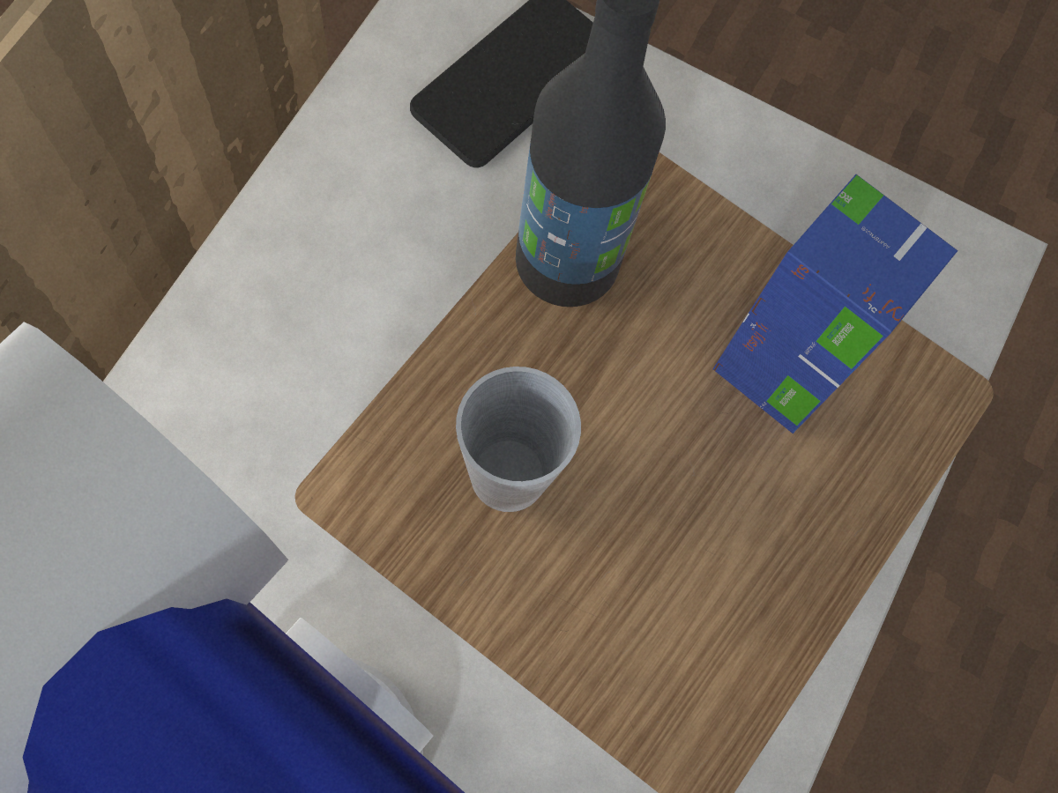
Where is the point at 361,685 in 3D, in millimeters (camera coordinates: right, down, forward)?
(-81, 140, 568)

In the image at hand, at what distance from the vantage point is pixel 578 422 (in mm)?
691

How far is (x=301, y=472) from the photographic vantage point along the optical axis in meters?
0.785

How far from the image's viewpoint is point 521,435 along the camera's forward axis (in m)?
0.786

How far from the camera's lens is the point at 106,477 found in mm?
266

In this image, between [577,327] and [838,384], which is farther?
[577,327]

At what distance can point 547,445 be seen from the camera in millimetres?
765

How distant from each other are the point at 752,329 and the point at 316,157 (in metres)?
0.347

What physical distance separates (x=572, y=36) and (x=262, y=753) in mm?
734

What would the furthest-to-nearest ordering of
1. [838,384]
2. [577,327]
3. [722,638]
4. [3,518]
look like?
[577,327] > [722,638] > [838,384] > [3,518]

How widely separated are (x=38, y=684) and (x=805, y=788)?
589 millimetres

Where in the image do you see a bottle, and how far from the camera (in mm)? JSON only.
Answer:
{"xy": [591, 160], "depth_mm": 653}

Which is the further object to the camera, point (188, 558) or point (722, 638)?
point (722, 638)

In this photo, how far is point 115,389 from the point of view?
79.5 centimetres

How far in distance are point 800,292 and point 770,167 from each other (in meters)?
0.245

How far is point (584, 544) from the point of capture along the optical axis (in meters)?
0.783

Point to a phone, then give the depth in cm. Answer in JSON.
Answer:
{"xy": [502, 80], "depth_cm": 88.4}

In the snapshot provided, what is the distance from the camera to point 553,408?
2.372 feet

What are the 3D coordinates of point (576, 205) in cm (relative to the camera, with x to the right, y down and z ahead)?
(2.8, -11.3, 69.6)
